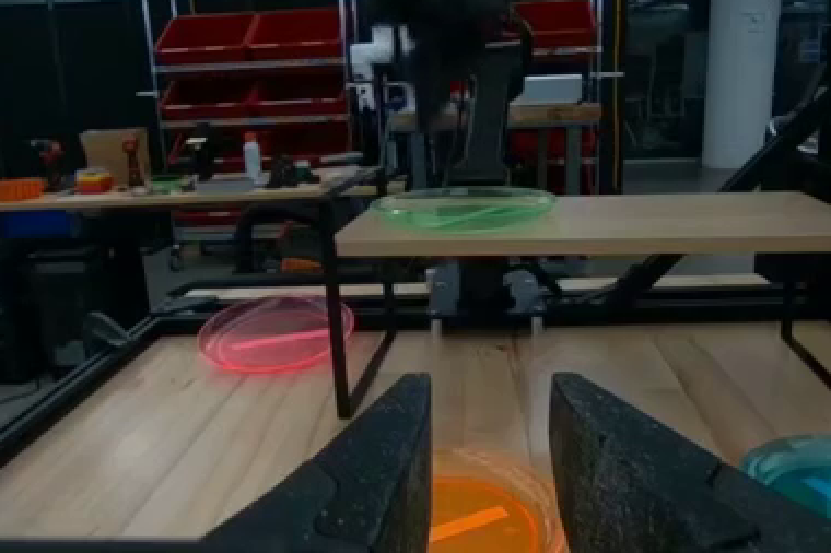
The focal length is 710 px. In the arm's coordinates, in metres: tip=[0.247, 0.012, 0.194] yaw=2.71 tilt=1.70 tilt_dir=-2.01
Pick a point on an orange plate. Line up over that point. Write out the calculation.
Orange plate: pixel (477, 525)
Spot straight below the gripper: below the image
Offset right in the image ≈ 0.009 m
Offset up in the image ≈ 0.287 m
Image right, in the arm's axes = (cos(yaw), sin(yaw)) = (cos(2.71), sin(2.71)) = (-0.908, 0.418)
Image up, in the arm's axes = (-sin(yaw), cos(yaw)) = (-0.418, -0.908)
Move = offset right · image right + offset up · image up = 0.009 · (-0.908, 0.418) + 0.287 · (-0.418, -0.908) = (-0.128, -0.257) m
New position = tip + move = (0.247, 0.012) + (-0.128, -0.257) = (0.119, -0.245) m
Distance to move = √((-0.128)² + (-0.257)²) = 0.287 m
Lined up before the move (within 0.02 m)? 0.287 ≥ 0.02, so no
